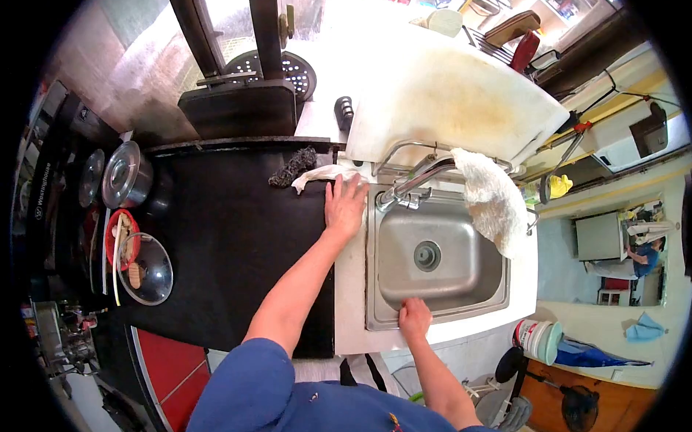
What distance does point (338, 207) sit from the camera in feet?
1.664

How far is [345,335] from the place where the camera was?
0.509m

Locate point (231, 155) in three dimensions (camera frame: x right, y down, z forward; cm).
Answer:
(-32.3, -17.2, 56.2)

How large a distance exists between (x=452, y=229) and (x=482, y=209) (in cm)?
51.1

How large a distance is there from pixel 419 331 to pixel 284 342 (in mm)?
355

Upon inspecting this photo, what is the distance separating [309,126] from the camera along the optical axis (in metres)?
0.584

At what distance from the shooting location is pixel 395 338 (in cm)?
52.6

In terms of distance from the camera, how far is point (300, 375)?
42.8 centimetres

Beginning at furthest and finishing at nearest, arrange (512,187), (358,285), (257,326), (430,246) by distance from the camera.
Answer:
(430,246) > (358,285) > (257,326) > (512,187)

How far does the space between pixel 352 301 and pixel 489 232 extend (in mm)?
361

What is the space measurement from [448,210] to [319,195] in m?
0.481

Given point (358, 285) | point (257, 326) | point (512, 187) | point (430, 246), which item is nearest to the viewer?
point (512, 187)

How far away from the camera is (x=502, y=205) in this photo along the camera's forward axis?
0.831 feet

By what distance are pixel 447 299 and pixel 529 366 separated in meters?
2.054

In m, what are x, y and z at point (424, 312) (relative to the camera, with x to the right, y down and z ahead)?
(0.199, 0.248, 0.518)

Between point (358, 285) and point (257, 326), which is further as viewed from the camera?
point (358, 285)

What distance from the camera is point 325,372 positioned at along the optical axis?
1.480 ft

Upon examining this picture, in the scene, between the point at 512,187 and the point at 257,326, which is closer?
the point at 512,187

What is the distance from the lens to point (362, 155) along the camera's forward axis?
502 mm

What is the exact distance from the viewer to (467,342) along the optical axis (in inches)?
50.55

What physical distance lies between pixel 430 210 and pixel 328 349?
57.1 centimetres

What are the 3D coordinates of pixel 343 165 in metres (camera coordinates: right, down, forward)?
(-0.007, -0.135, 0.591)

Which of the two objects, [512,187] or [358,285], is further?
[358,285]
